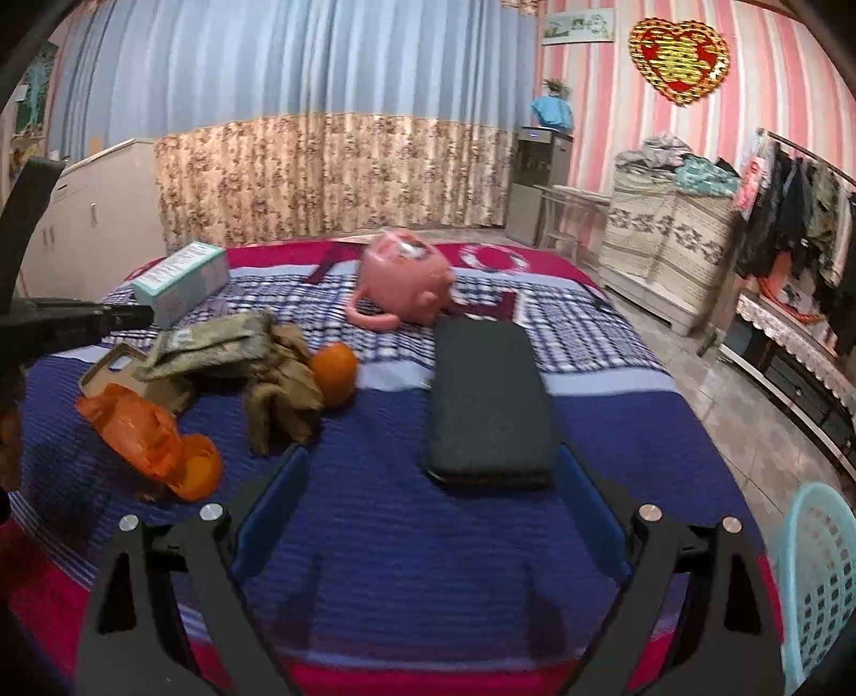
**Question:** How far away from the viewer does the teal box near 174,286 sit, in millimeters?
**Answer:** 260 millimeters.

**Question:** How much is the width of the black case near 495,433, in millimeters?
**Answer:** 77 millimeters.

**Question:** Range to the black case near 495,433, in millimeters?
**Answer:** 181 millimeters.

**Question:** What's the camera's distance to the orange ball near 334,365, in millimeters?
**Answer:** 201 millimeters.

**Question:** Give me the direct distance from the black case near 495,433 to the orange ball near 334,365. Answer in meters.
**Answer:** 0.106 meters.

